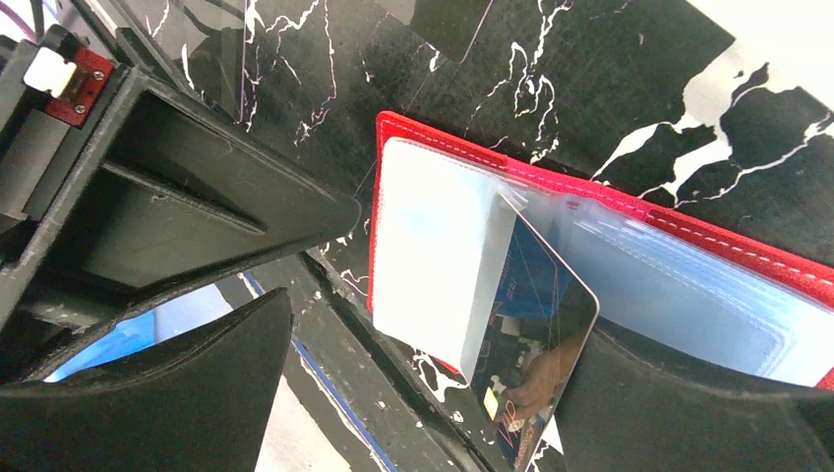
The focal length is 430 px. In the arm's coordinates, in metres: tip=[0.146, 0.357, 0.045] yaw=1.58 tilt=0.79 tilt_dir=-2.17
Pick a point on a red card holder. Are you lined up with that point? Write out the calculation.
Red card holder: pixel (789, 269)
Where the gripper would land if lowered straight down: (452, 267)
Error right in the picture ≈ 0.095 m
Error up in the picture ≈ 0.030 m
Picture right, in the arm's axes = (cos(yaw), sin(yaw)) = (cos(1.58), sin(1.58)) = (-0.009, 1.000)
Picture up, in the arm's axes = (-sin(yaw), cos(yaw)) = (-1.000, -0.009)
Move = error right × picture right + error up × picture up = 0.095 × (-0.009, 1.000) + 0.030 × (-1.000, -0.009) = (-0.031, 0.095) m
New position = tip + move = (0.146, 0.357) + (-0.031, 0.095) = (0.115, 0.452) m
Distance to move = √((-0.031)² + 0.095²) = 0.100 m
Lined up (within 0.02 m)? 0.100 ≥ 0.02, so no
